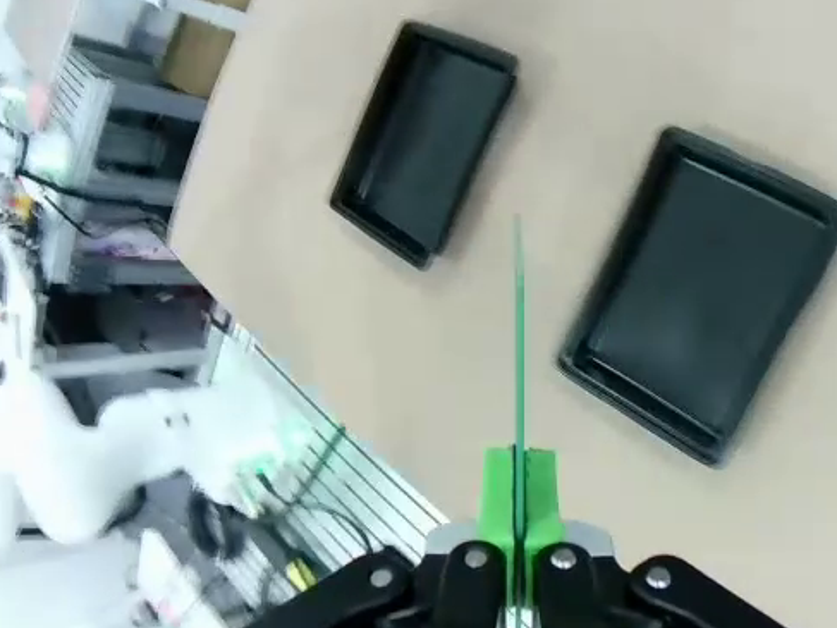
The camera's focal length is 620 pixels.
[request] For a 20 centimeters opening, is the tray at (726, 243) narrow enough? (yes/no)
[reply] Yes
